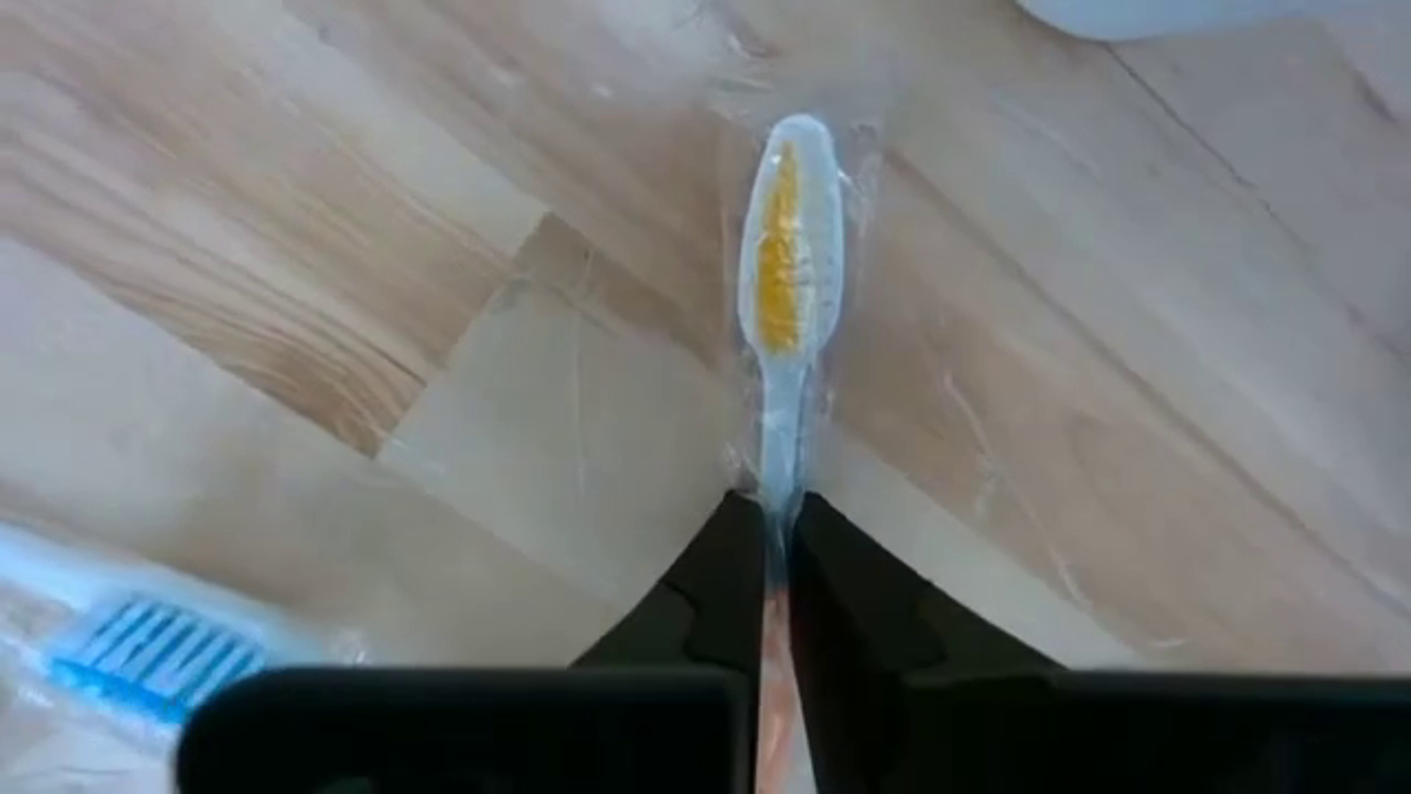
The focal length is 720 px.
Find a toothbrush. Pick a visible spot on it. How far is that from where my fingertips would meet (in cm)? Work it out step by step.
Where the fingertips would meet: at (776, 522), depth ~ 10.9 cm
Toothbrush: at (790, 241), depth ~ 9.0 cm
Forward = object depth - fingertip depth = 9.0 - 10.9 = -1.9 cm
Right of the fingertips ~ 0.0 cm
Down from the fingertips ~ -3.9 cm
Total distance = sqrt(forward**2 + right**2 + down**2) = sqrt((-1.9)**2 + 0.0**2 + (-3.9)**2) = 4.3 cm
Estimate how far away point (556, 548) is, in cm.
9.8
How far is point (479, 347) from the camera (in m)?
0.089
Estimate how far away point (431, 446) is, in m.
0.092
